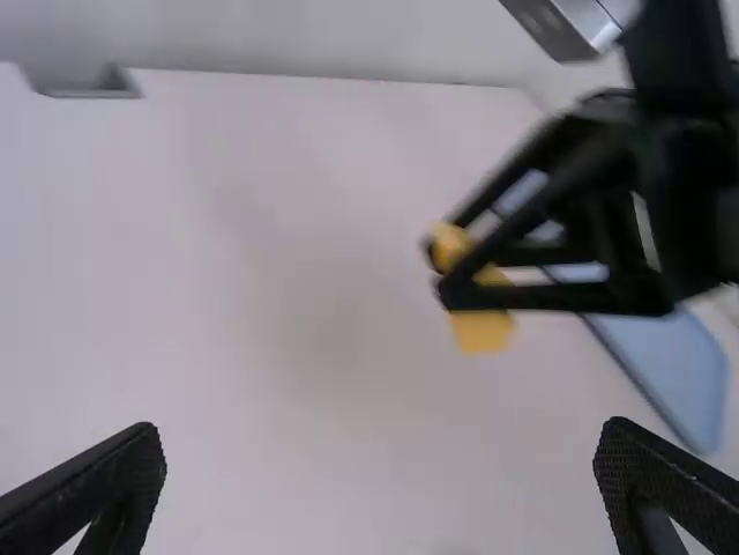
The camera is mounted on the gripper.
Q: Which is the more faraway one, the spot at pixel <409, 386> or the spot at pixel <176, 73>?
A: The spot at pixel <176, 73>
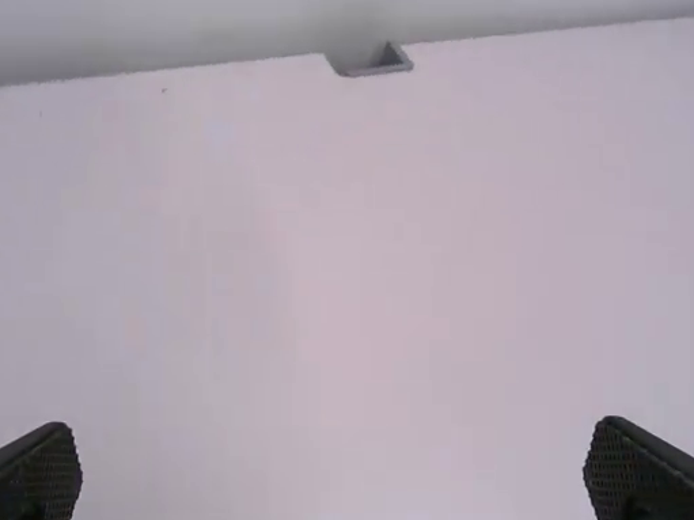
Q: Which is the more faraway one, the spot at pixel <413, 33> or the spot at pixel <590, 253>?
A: The spot at pixel <413, 33>
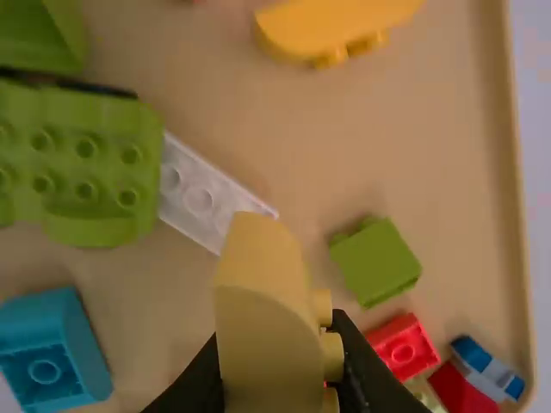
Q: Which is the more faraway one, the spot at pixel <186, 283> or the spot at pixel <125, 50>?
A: The spot at pixel <186, 283>
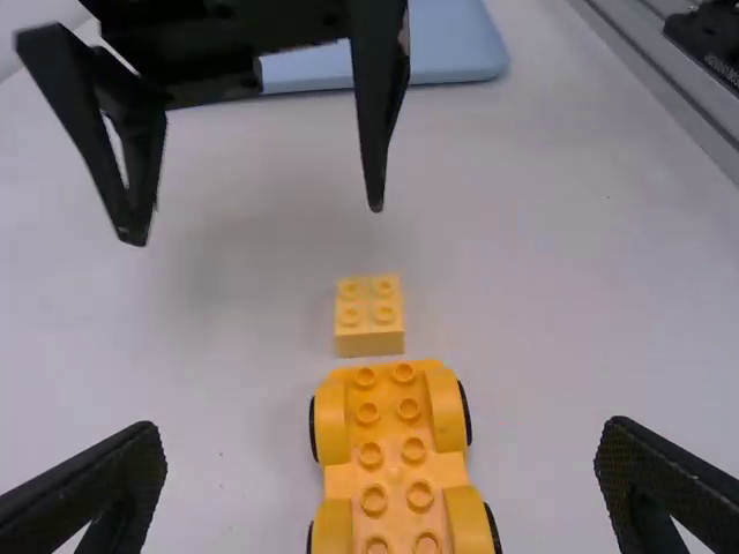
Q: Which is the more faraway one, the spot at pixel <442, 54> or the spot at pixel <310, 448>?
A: The spot at pixel <442, 54>
